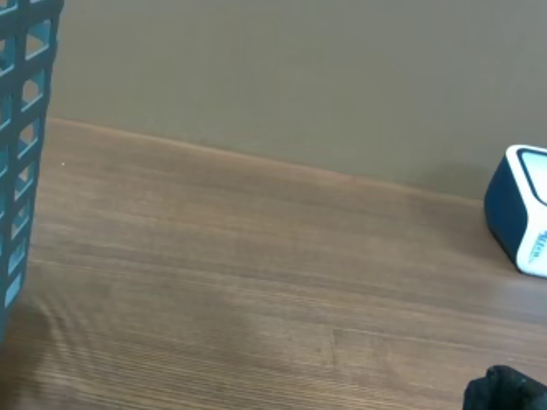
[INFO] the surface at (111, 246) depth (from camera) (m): 0.418
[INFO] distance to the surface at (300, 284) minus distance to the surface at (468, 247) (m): -0.117
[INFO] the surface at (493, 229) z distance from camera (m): 0.577
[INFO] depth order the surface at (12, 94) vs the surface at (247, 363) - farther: surface at (247, 363)
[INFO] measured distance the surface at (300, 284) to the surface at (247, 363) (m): 0.104
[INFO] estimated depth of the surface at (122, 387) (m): 0.303
